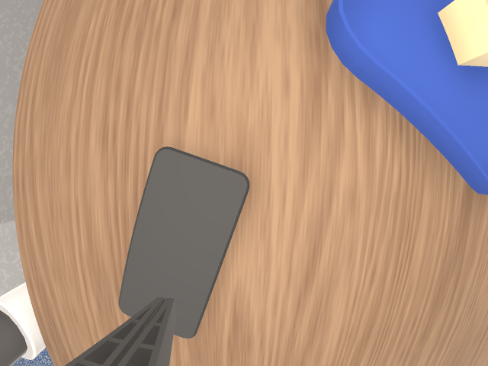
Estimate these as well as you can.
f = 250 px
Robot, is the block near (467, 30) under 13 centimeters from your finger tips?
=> No
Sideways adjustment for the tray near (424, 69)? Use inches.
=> Right: 8.0 inches
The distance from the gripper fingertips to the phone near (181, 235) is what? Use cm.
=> Approx. 7.3 centimeters
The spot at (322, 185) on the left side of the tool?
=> No
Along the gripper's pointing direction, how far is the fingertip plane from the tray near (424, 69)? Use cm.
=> Approx. 7.5 centimeters
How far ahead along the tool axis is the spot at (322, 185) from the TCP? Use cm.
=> Approx. 7.9 centimeters
